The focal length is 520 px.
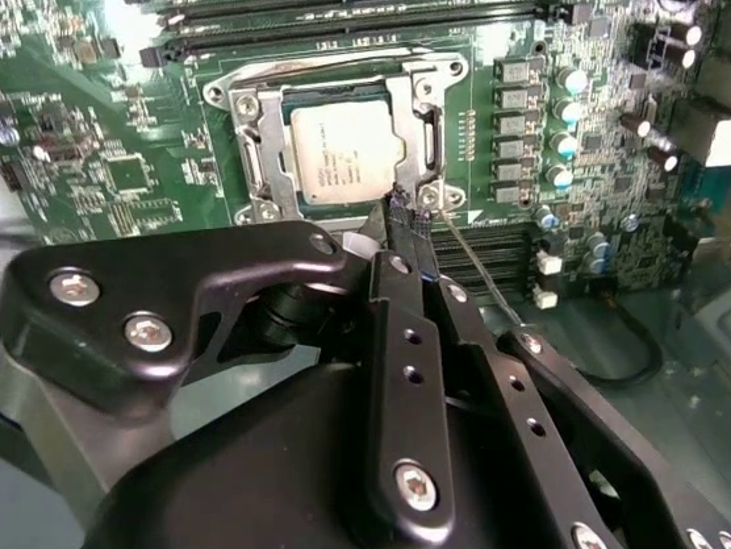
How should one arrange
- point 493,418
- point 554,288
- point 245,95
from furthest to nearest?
point 554,288 > point 245,95 > point 493,418

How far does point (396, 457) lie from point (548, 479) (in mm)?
25

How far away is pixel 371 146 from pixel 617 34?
0.336 ft

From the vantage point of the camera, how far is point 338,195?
219 millimetres

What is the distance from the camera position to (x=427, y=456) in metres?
0.070

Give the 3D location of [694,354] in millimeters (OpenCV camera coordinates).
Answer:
(134, 33, 214)

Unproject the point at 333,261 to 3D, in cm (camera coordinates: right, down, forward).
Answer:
(-0.7, -0.3, 11.2)

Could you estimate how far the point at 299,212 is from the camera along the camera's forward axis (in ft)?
0.738

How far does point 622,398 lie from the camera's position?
0.217 meters

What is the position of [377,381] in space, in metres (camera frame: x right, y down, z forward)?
(0.002, 0.016, 0.081)

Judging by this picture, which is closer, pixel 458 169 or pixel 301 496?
pixel 301 496

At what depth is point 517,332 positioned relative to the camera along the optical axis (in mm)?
125

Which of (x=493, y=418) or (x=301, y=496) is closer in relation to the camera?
(x=301, y=496)

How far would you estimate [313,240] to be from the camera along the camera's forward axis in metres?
0.116

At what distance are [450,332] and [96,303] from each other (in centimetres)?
7.0

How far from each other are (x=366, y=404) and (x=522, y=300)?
0.200 m

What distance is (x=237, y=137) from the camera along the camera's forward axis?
0.205m

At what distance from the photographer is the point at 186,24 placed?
18.1 cm

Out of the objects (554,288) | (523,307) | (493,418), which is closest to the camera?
(493,418)

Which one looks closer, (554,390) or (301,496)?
(301,496)

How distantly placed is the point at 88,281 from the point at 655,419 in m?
0.211

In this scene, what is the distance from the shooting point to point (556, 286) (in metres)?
0.243

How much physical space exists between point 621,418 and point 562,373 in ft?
0.047
